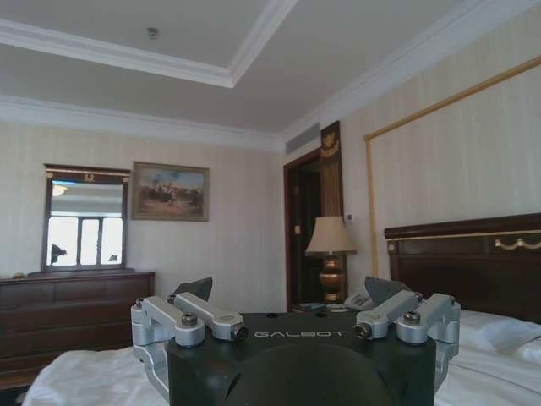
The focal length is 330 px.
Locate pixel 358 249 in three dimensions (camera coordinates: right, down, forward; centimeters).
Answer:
(77.8, 37.1, 296.4)

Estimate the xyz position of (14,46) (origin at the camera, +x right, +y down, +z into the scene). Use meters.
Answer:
(-1.777, -1.112, 2.293)

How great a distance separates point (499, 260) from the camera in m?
1.840

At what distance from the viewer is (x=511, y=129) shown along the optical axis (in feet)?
5.927

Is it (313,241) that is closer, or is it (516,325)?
(516,325)

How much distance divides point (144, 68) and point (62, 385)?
7.654ft

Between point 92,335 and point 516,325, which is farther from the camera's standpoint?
point 92,335

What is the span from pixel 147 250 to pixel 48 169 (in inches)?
47.07

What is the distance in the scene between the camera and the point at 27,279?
8.563 feet

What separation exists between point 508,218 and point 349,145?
1.576 m

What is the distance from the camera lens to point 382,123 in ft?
8.935

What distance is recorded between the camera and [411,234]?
2363 mm

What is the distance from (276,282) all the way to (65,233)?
2340 millimetres

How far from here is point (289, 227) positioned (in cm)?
417.0

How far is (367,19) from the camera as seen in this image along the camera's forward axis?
2160mm

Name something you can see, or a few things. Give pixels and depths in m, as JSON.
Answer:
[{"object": "dark headboard", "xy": [473, 255], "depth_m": 1.968}, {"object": "lamp", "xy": [330, 245], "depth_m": 2.790}]

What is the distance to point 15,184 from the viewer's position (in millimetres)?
3041

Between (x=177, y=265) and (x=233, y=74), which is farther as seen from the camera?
(x=177, y=265)
